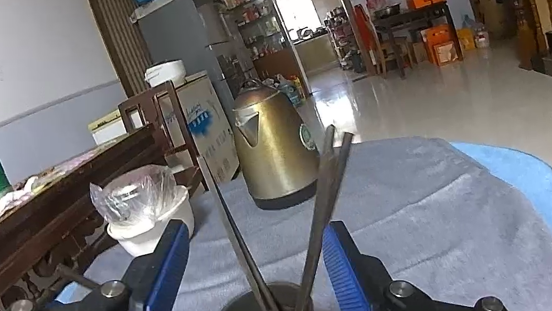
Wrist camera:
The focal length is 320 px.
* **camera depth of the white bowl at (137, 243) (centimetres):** 53.7
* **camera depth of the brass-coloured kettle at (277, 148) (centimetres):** 55.8
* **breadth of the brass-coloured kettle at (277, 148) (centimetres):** 13.7
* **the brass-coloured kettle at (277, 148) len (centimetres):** 23.9
